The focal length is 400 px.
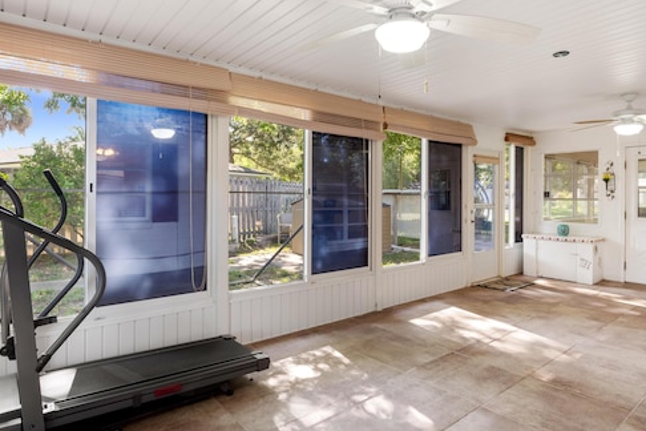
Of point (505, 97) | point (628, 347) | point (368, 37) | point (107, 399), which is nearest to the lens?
point (107, 399)

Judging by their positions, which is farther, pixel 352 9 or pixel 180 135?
pixel 180 135

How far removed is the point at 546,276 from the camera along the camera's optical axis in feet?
21.4

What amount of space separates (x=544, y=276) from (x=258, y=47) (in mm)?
5854

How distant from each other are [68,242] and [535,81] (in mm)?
4081

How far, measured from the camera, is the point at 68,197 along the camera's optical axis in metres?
2.91

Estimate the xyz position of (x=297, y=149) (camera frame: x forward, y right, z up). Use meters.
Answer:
(4.42, -0.28, 0.73)

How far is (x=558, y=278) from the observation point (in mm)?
6379

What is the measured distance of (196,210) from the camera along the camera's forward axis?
338 centimetres

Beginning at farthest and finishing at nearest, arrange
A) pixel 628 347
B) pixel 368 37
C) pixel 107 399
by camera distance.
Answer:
pixel 628 347 → pixel 368 37 → pixel 107 399

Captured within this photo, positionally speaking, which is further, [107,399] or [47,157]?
[47,157]

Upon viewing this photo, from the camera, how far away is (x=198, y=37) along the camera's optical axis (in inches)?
114

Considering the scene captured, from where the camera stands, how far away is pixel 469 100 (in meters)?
4.65

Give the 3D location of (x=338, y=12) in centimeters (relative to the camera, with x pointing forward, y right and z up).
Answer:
(242, 10, 125)

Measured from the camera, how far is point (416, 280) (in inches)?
204

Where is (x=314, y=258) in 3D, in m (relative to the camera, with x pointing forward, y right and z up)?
(4.17, -0.09, -0.44)

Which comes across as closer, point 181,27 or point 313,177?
point 181,27

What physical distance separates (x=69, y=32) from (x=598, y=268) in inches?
284

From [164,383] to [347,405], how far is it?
116 cm

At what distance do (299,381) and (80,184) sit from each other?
2138 mm

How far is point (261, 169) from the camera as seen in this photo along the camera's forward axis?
16.7 feet

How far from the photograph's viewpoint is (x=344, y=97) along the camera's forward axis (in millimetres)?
4179

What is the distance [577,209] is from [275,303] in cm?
553
